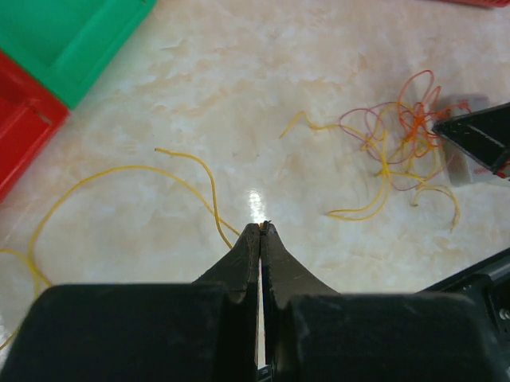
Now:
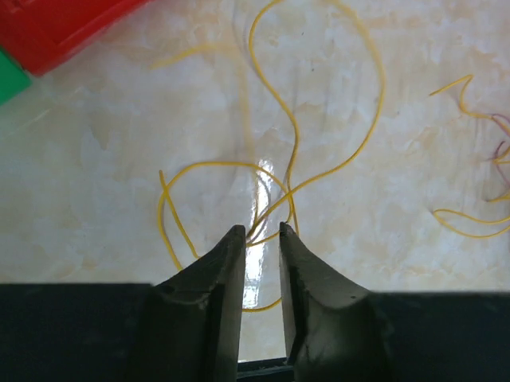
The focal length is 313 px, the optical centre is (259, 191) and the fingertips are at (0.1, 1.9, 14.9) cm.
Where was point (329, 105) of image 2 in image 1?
[196, 175]
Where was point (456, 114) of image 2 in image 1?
[310, 134]
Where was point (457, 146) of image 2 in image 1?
[322, 156]
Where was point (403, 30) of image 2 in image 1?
[235, 95]
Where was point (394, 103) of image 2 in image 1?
[251, 150]
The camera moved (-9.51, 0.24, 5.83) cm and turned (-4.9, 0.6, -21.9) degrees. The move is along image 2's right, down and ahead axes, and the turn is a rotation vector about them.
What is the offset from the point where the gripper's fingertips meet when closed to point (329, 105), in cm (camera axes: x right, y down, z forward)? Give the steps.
Match in image 1: (196, 175)
Lens distortion: small
With the camera's turn undone = (196, 175) rotated by (4.9, -0.6, 21.9) degrees = (208, 125)
Parallax in x = 208 - 329 = -121 px
Pixels from centre = 208 - 259 = -51 px
Depth = (focal length × move right - pixels from centre × move ahead) / parallax = (313 × (-9.51) - (-51) × 5.83) / (-121) = (-2976.63 - (-297.33)) / (-121) = -2679.3 / (-121) = 22.1 cm
Right of the camera = (x - centre x) × depth / focal length = (329 - 259) × 22.1 / 313 = 4.9 cm
Down from the camera = (y - centre y) × depth / focal length = (105 - 191) × 22.1 / 313 = -6.1 cm
Offset = (right, down, depth) - fingertips = (4.9, -6.1, 22.1) - (0.1, 1.9, 14.9) = (4.8, -8.0, 7.2) cm
Between the fingers? no
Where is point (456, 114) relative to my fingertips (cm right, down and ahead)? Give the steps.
Match in image 1: (310, 134)
Lens distortion: small
With the camera's turn undone = (310, 134) rotated by (4.9, -0.6, 21.9) degrees = (330, 130)
Parallax in x = 330 - 456 = -126 px
Pixels from centre = 330 - 259 = 71 px
Depth = (focal length × move right - pixels from centre × move ahead) / parallax = (313 × (-9.51) - 71 × 5.83) / (-126) = (-2976.63 - 413.93) / (-126) = -3390.56 / (-126) = 26.9 cm
Right of the camera ≈ 17.2 cm
Down from the camera ≈ -6.7 cm
Offset = (right, down, depth) - fingertips = (17.2, -6.7, 26.9) - (0.1, 1.9, 14.9) = (17.1, -8.6, 12.0) cm
Between the fingers? no
